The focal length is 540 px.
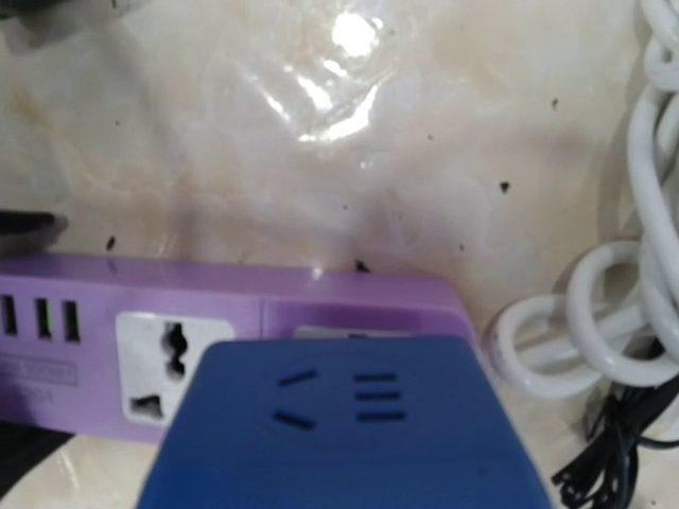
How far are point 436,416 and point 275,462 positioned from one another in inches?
1.09

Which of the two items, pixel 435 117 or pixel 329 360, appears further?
pixel 435 117

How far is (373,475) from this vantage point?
0.070 metres

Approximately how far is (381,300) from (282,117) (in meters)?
0.063

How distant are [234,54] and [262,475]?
0.127 meters

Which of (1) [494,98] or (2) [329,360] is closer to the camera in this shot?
(2) [329,360]

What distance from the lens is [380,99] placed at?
0.513 ft

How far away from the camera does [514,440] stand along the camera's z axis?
7.8 centimetres

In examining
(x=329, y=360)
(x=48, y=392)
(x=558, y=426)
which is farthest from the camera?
(x=558, y=426)

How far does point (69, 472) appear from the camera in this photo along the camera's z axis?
7.52 inches

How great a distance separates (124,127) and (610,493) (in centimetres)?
19.0

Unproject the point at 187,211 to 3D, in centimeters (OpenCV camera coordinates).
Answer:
(-4.6, -1.4, 16.7)

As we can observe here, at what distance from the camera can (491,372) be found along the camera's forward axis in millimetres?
170

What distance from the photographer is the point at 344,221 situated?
164 mm

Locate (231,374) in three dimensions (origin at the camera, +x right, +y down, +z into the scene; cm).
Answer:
(-1.9, 2.2, 9.8)

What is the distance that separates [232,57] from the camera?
15.7cm

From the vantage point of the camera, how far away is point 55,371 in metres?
0.148

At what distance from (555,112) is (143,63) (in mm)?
128

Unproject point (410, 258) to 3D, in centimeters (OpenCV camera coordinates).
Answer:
(2.3, 0.1, 16.5)

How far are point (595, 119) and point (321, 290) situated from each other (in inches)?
3.83

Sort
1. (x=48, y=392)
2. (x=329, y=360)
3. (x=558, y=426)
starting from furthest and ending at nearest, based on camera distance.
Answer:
(x=558, y=426), (x=48, y=392), (x=329, y=360)

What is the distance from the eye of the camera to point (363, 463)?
7.3cm

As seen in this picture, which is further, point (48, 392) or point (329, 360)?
point (48, 392)
